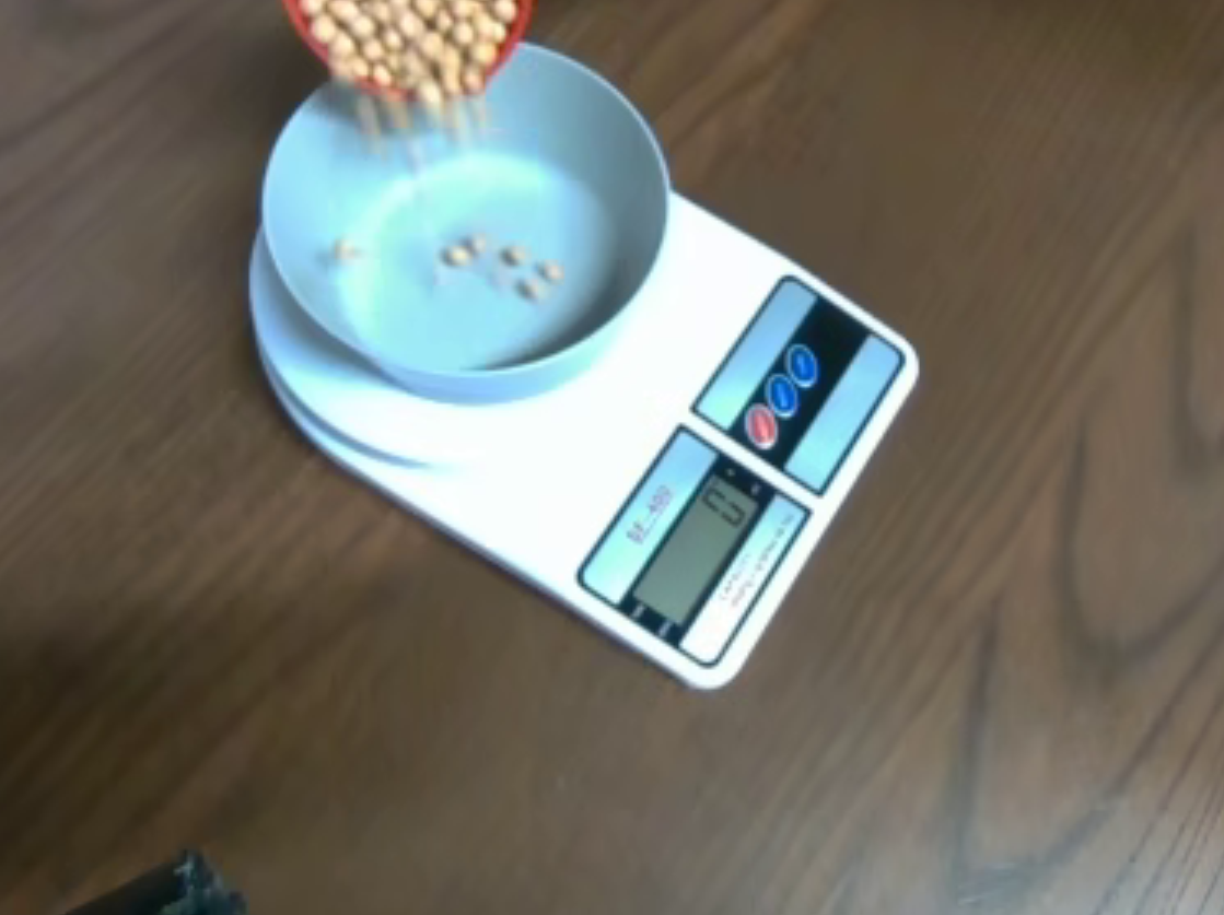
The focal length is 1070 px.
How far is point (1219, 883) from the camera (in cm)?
36.8
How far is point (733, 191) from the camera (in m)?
0.429
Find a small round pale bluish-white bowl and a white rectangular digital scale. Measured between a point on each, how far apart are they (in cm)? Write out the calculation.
Small round pale bluish-white bowl: pixel (539, 172), depth ≈ 36.7 cm
White rectangular digital scale: pixel (651, 483), depth ≈ 36.4 cm
Gap across the image ≈ 11.5 cm
Depth gap = 36.7 - 36.4 = 0.3 cm
Distance = √(gap across the image² + depth gap²) = √(11.5² + 0.3²) = 11.5 cm
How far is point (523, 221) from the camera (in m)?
0.363
